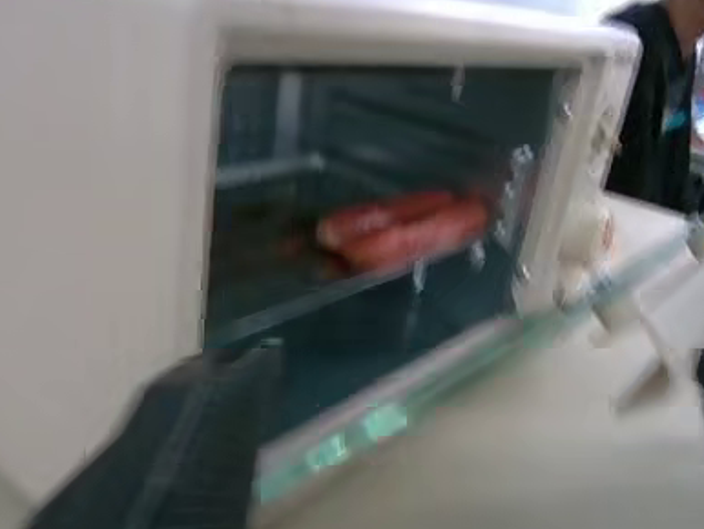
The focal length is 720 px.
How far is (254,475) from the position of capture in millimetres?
89

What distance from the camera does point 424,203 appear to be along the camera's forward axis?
40.5 centimetres

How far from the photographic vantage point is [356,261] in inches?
14.28

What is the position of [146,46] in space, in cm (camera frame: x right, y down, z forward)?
(-4.3, -4.6, 16.1)

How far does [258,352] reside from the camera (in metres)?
0.10

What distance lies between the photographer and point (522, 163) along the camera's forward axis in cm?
39.7

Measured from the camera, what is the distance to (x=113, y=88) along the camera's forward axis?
170 mm

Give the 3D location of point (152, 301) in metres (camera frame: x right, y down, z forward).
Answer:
(-0.049, 0.010, 0.183)

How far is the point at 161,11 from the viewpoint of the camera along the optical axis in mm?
156

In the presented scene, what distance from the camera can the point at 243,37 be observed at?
0.526 ft

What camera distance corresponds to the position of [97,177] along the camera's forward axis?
7.11 inches

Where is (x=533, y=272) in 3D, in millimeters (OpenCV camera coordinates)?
(106, 5, 411)
